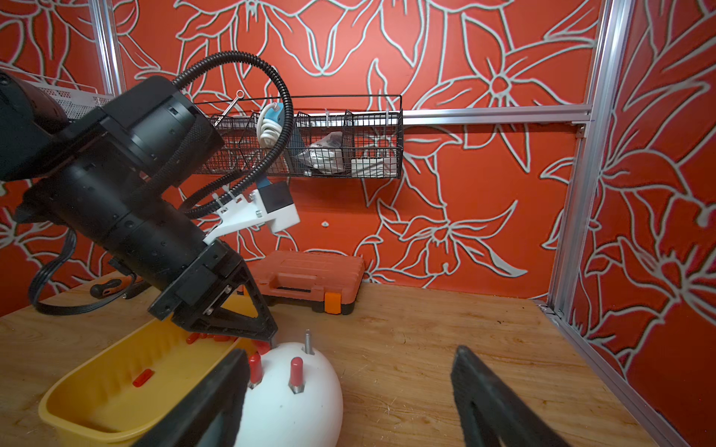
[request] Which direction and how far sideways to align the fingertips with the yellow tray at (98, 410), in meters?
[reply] It's 0.323 meters to the left.
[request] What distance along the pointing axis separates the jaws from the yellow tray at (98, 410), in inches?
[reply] Still 4.6 inches.
